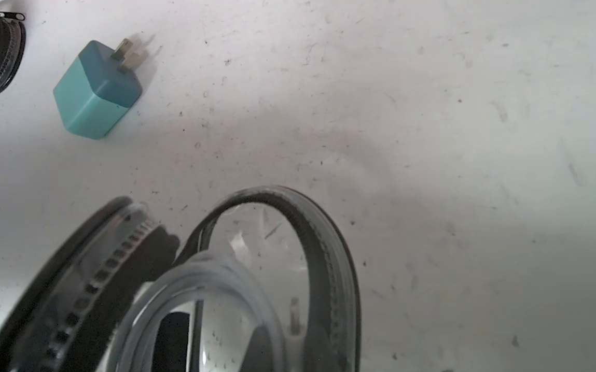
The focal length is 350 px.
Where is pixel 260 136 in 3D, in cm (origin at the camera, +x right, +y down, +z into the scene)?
(-2.0, -2.5, 18.2)

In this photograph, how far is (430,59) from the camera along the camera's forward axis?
0.152 m

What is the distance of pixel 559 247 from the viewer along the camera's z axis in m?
0.127

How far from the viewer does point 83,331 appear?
0.075m

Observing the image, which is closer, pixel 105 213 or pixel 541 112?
pixel 105 213

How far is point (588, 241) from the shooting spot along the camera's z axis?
124 millimetres

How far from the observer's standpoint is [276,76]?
7.19 inches

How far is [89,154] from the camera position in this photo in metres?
0.235

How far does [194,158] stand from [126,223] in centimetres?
11.5

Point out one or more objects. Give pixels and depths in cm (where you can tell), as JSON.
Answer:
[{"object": "adapter", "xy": [97, 90], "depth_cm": 20.0}, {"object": "cable", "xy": [138, 323]}]

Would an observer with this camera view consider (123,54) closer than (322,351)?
No

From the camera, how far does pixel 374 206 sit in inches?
6.06

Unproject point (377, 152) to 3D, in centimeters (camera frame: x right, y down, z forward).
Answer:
(3.5, -1.5, 15.7)

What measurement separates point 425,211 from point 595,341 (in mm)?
63

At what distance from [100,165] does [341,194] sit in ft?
0.548

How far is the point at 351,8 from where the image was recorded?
170mm

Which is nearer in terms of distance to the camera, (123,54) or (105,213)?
(105,213)

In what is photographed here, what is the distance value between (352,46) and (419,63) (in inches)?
1.32
